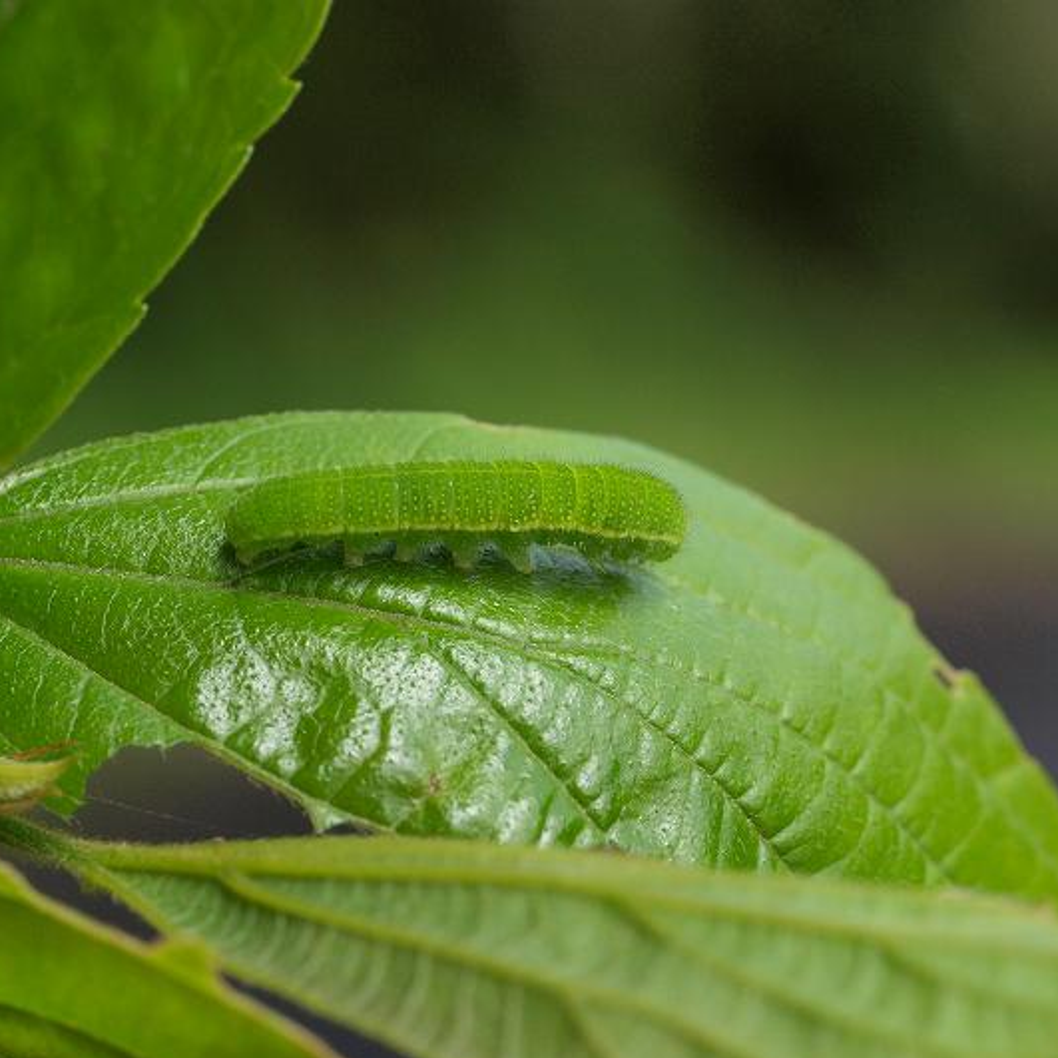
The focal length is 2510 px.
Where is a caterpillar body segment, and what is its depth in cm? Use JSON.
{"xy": [463, 513], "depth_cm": 14.4}
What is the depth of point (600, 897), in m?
0.100
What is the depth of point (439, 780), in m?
0.121
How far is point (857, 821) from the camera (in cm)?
13.3
